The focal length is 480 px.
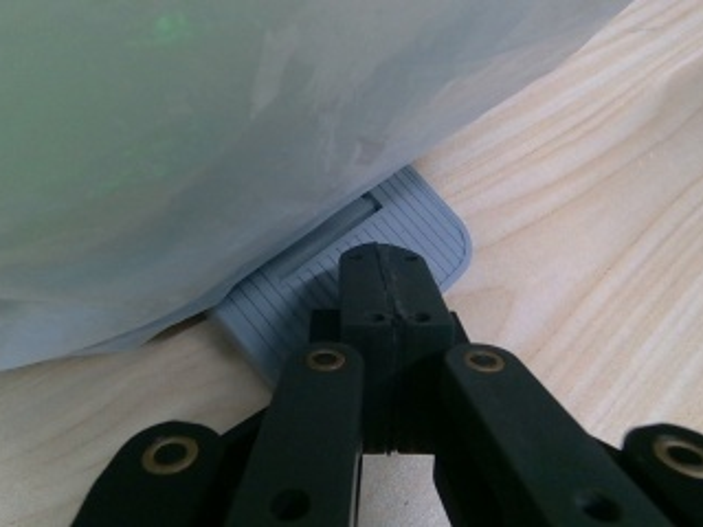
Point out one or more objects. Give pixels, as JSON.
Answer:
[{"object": "grey ribbed pedal", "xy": [400, 236]}]

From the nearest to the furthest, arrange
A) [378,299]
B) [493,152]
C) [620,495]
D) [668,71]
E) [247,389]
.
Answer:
[620,495] → [378,299] → [247,389] → [493,152] → [668,71]

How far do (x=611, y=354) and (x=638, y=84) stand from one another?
14.0 cm

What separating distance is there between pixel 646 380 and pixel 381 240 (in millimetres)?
82

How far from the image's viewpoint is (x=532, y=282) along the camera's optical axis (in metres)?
0.142

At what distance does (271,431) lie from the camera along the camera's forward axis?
2.20 inches

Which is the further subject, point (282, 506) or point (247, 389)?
point (247, 389)

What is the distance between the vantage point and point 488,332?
5.11 inches

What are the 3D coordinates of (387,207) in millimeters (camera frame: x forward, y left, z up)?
(131, -10, 15)

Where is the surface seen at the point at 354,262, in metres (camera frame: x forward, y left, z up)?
(0.098, -0.001, 0.000)

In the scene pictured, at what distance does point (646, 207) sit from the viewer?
0.168 meters

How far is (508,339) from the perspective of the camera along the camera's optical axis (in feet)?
0.426

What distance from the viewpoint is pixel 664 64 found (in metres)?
0.224

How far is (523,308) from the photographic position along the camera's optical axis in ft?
0.447

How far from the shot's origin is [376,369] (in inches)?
3.08

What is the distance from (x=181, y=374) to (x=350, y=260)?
49 mm

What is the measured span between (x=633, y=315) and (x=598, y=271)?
0.016 metres

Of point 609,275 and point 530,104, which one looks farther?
point 530,104
